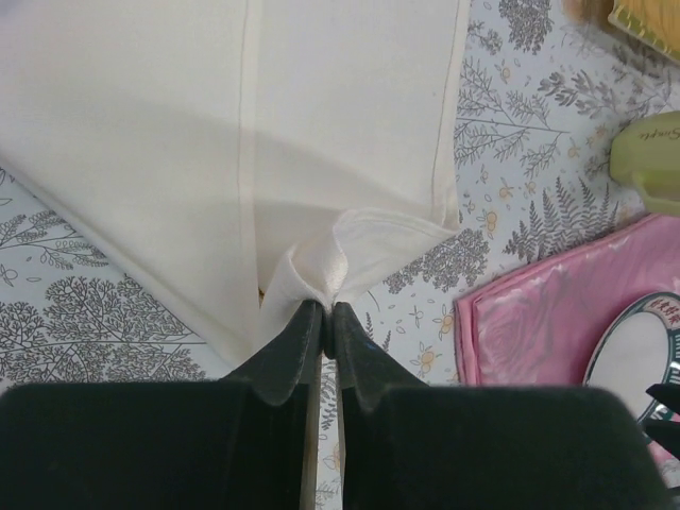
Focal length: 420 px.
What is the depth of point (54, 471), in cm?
2.9
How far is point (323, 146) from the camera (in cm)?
28.2
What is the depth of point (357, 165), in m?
0.296
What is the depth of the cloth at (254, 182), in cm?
27.8
